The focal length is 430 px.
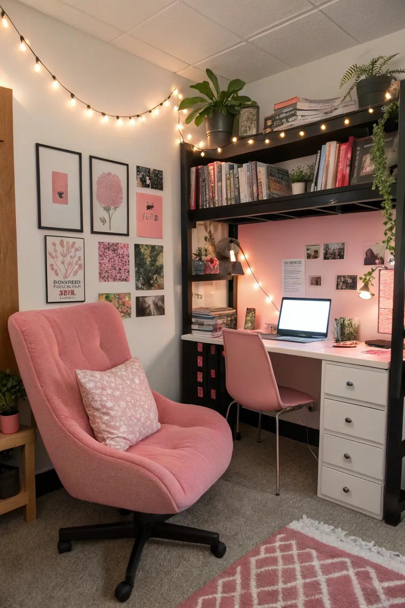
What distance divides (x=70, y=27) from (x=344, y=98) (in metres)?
1.61

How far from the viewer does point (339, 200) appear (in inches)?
91.8

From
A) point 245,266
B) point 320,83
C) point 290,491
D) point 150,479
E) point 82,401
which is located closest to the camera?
point 150,479

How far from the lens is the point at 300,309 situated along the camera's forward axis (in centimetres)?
293

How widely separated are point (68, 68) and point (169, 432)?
2055mm

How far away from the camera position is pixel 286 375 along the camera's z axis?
124 inches

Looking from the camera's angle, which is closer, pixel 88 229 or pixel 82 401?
pixel 82 401

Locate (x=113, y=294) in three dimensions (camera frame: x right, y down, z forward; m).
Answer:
(-0.55, -0.06, 2.71)

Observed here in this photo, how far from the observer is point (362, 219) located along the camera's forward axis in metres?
2.70

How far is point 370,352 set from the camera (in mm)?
2273

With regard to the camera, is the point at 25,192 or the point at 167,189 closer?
the point at 25,192

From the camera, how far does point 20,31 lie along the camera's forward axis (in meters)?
2.22

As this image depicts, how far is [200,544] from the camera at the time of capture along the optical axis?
1.91m

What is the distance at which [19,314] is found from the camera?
1988 mm

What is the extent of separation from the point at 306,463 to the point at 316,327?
0.85m

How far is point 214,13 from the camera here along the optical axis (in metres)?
2.32

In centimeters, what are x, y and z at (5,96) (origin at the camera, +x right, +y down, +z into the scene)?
(-97, -102, 214)

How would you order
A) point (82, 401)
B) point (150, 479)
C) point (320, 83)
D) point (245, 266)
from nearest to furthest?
point (150, 479) → point (82, 401) → point (320, 83) → point (245, 266)

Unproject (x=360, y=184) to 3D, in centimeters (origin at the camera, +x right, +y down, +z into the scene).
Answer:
(81, -61, 224)

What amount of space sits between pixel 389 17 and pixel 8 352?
106 inches

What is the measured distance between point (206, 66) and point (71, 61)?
0.94 m

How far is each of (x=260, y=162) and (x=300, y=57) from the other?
2.25ft

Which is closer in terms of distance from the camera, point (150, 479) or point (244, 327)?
point (150, 479)
